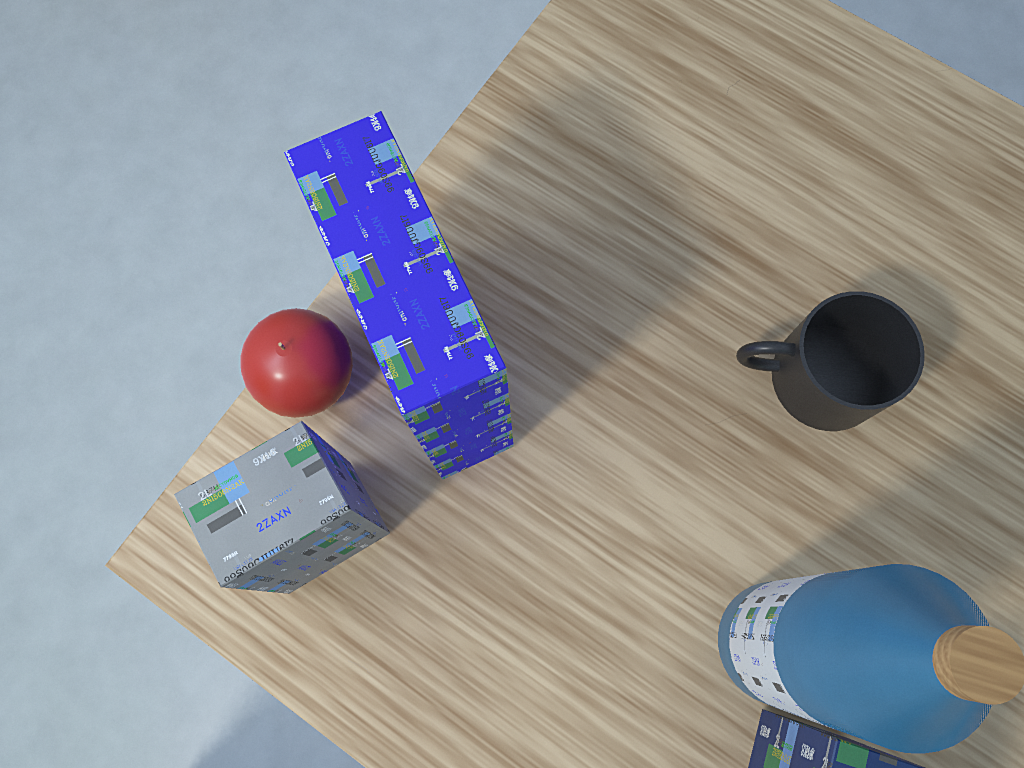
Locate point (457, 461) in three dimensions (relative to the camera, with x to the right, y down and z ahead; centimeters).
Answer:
(-4.0, 5.7, 65.0)

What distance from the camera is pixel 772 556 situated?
26.44 inches

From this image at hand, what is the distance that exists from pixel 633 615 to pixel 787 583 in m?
0.141

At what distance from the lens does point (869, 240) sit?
73.5 centimetres

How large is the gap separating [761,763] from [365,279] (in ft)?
1.377

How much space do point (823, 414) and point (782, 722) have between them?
21.9 centimetres

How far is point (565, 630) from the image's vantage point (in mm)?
661

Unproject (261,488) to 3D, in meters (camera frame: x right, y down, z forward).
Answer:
(-0.151, 0.063, 0.535)

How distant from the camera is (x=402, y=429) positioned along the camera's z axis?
27.63 inches

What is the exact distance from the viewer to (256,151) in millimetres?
1602

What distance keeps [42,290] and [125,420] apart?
287 mm

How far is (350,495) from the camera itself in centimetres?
57.0

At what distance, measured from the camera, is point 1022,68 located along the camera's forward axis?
1615 millimetres

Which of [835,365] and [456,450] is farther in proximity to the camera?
[835,365]

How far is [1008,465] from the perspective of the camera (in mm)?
686

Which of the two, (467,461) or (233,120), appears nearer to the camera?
(467,461)

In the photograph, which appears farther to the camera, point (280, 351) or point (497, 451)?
point (497, 451)

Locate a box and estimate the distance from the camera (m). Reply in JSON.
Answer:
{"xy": [281, 513], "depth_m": 0.531}
